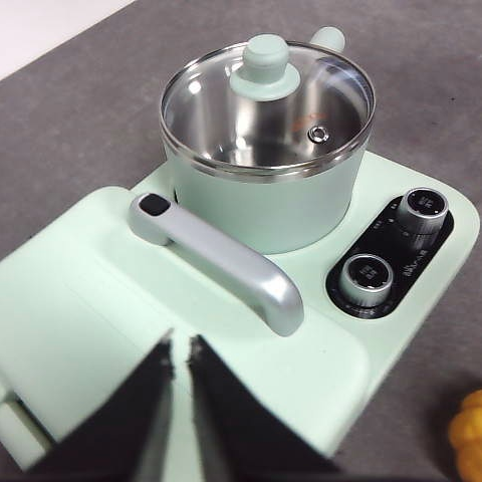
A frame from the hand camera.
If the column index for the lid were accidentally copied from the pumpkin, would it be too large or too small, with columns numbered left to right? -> too large
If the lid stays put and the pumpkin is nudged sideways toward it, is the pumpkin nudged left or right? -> left
